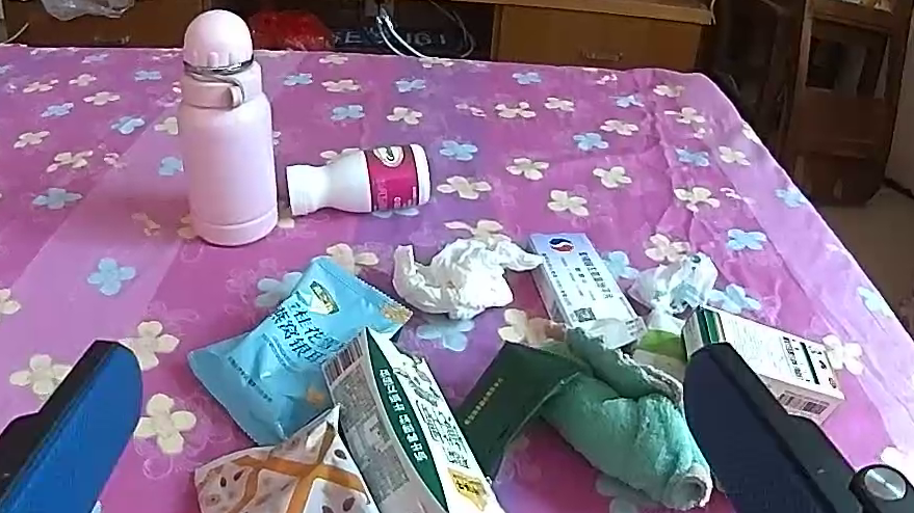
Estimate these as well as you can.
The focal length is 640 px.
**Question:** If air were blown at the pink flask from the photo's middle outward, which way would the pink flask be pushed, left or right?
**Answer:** left

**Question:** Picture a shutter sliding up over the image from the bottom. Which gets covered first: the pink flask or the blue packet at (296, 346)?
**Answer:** the blue packet

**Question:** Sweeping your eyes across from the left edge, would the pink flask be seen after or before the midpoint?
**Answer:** before

